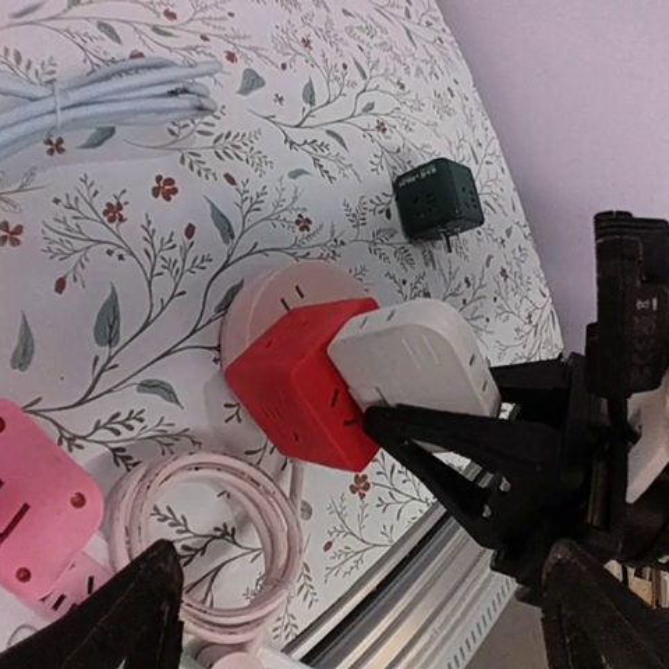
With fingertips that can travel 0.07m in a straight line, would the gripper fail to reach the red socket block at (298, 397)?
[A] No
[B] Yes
B
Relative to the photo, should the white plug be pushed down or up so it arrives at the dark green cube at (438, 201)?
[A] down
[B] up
B
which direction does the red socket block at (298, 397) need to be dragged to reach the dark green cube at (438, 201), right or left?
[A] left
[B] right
B
